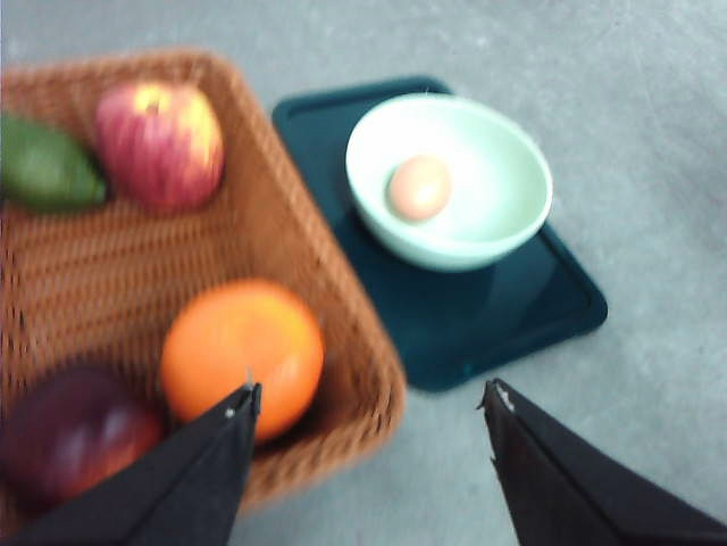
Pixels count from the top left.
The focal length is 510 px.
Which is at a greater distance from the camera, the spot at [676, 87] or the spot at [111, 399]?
The spot at [676, 87]
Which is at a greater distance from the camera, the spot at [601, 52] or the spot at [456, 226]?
The spot at [601, 52]
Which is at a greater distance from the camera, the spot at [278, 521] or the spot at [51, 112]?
The spot at [51, 112]
